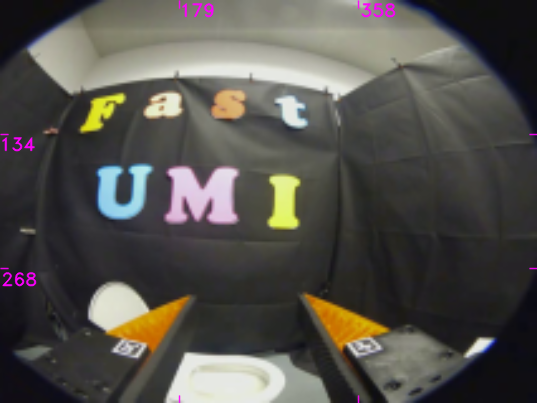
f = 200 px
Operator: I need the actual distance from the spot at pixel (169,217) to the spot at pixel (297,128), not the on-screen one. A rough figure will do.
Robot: 0.92 m
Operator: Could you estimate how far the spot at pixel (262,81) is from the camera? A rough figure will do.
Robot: 1.14 m
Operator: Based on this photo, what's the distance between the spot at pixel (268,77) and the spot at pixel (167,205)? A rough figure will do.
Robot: 1.19 m
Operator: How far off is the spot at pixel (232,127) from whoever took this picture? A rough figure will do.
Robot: 1.05 m
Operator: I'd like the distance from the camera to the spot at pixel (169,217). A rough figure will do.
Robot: 0.91 m
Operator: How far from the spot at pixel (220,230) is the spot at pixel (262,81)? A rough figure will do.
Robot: 1.13 m
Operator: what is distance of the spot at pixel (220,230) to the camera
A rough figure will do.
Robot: 0.96 m
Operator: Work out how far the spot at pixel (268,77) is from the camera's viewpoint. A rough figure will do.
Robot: 1.18 m
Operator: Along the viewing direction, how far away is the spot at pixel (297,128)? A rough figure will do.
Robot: 1.15 m
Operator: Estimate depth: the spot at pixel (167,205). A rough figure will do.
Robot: 0.91 m
